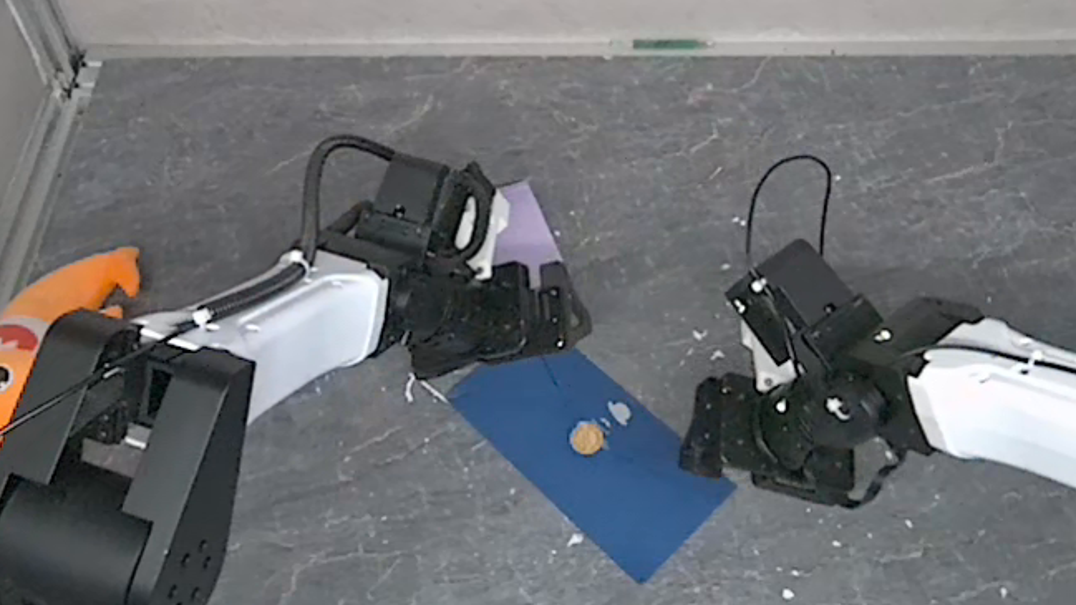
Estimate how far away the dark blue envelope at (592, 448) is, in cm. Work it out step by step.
Physical span ≈ 12.1 cm
Edges: (539, 502), (645, 395)
Apparent span = √((645 - 539)² + (502 - 395)²) = 151 px
Focal length ≈ 1210 px
Distance from the camera = focal length × physical span / apparent span = 1210 × 12.1 / 151 = 97.0 cm
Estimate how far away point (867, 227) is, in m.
1.096
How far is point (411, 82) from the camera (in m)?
1.207
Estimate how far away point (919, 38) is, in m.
1.271
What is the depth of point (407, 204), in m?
0.795
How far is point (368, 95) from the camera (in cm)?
120.1
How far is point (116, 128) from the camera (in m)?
1.178
